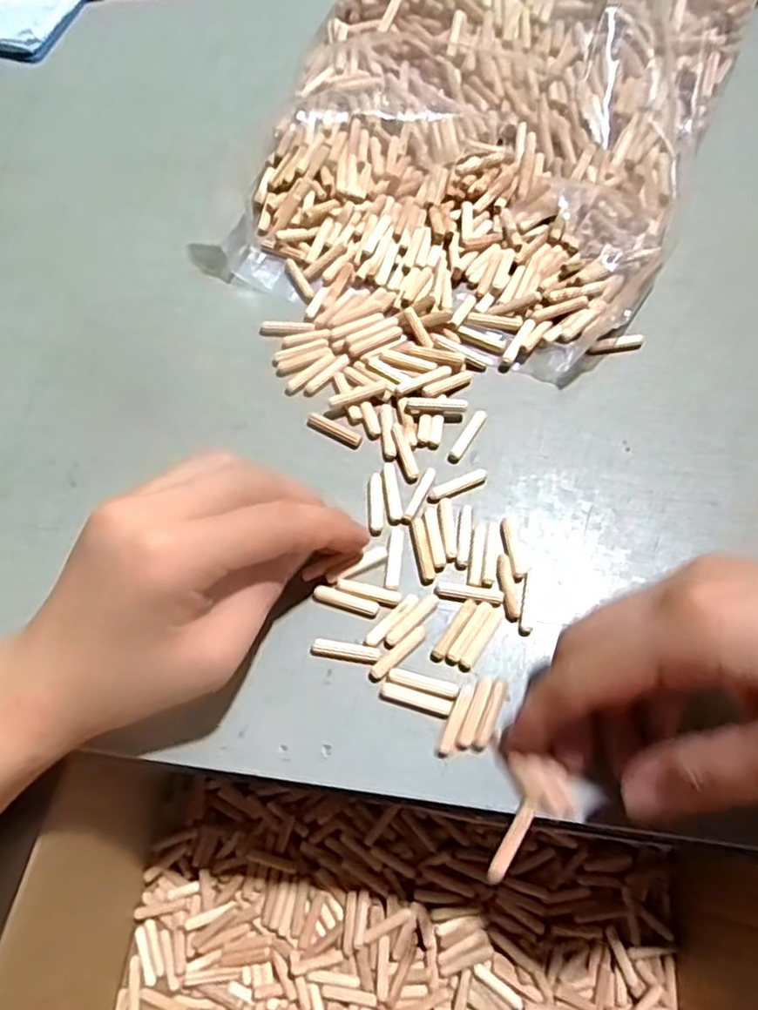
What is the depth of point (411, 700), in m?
0.283
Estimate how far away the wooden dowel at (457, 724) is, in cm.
28.3
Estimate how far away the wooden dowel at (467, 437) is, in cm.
33.8
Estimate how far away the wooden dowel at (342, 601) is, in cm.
30.4
